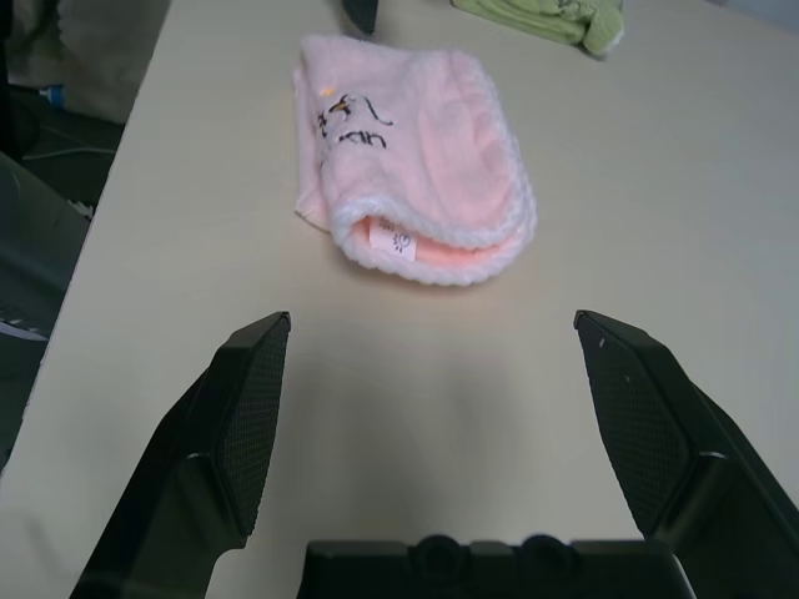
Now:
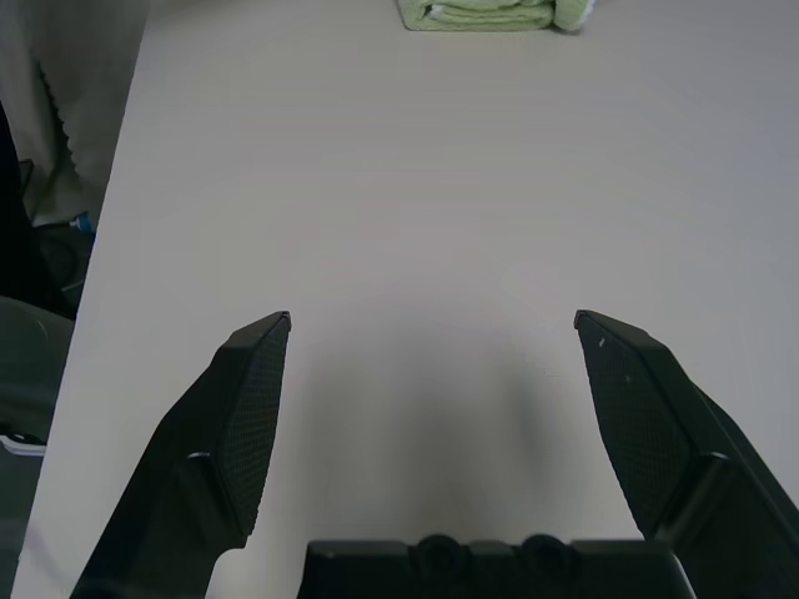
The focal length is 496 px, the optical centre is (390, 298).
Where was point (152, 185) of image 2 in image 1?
[193, 77]
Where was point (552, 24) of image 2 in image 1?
[581, 43]
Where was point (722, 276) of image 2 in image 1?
[663, 297]
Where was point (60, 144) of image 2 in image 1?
[49, 5]
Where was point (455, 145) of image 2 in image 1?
hidden
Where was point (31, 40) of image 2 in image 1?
out of view
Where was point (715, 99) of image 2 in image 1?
[698, 153]
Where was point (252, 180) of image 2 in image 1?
[288, 101]
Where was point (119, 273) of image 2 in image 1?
[151, 149]
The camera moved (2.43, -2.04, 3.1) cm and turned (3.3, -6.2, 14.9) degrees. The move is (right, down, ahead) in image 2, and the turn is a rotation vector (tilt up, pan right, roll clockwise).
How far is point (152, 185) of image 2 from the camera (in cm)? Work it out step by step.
Same point in image 1: (193, 77)
Lens distortion: small
Corrected for the turn = (193, 77) rotated by (-3.3, 6.2, -14.9) degrees = (213, 166)
Parallax in x = 213 - 152 = 61 px
Pixels from centre = 213 - 390 = -177 px
Depth = (focal length × move right - pixels from centre × move ahead) / parallax = (496 × 2.43 - (-177) × 3.1) / 61 = (1205.28 - (-548.7)) / 61 = 1753.98 / 61 = 28.8 cm
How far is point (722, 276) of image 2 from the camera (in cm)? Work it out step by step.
Same point in image 1: (663, 297)
Lens distortion: small
Corrected for the turn = (663, 297) rotated by (-3.3, 6.2, -14.9) degrees = (730, 244)
Parallax in y = 244 - 276 = -32 px
Pixels from centre = 244 - 298 = -54 px
Depth = (focal length × move down - pixels from centre × move ahead) / parallax = (496 × (-2.04) - (-54) × 3.1) / (-32) = (-1011.84 - (-167.4)) / (-32) = -844.44 / (-32) = 26.4 cm
